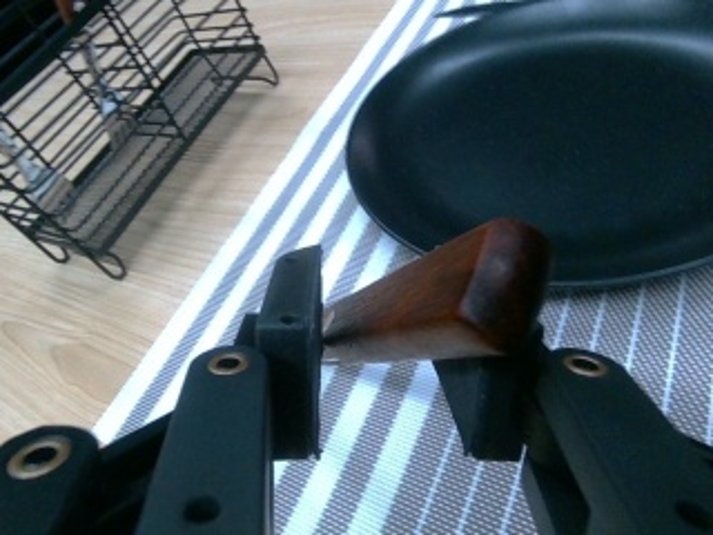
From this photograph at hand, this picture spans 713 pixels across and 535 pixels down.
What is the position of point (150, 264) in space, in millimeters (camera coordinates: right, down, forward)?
(-130, -2, 297)

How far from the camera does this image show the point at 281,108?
0.364m

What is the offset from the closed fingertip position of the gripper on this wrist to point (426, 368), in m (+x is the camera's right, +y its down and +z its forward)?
(0.027, 0.036, 0.092)

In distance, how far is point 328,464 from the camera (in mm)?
192

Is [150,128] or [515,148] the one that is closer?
[515,148]

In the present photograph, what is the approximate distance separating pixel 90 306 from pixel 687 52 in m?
0.363

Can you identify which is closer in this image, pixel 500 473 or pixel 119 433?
pixel 500 473

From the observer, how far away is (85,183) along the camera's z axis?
346 mm

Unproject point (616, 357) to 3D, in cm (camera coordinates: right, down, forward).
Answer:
(9.7, 3.4, 18.8)

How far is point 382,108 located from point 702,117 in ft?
0.522

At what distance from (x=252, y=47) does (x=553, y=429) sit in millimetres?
367

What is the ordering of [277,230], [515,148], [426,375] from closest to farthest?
[426,375] < [515,148] < [277,230]

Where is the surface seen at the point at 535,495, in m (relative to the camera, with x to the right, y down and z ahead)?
(0.027, 0.034, 0.074)

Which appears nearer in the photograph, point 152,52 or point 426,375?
point 426,375

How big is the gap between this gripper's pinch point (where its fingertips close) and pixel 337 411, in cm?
10.7

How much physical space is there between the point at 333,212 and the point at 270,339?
205 mm

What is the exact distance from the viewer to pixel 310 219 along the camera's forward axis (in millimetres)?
280

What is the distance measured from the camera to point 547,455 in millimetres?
75

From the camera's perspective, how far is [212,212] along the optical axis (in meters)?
0.310

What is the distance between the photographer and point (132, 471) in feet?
0.214

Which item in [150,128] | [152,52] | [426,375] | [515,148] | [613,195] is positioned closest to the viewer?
[426,375]

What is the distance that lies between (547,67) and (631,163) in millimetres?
89

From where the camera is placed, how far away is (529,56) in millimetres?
295

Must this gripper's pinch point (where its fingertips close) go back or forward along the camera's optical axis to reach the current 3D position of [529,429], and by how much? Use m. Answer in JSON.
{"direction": "back", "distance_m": 0.033}

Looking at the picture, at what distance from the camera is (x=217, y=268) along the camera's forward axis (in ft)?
0.908

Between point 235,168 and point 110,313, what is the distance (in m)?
0.127

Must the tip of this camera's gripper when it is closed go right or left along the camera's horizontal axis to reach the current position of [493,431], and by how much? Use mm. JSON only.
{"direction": "right", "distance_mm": 21}
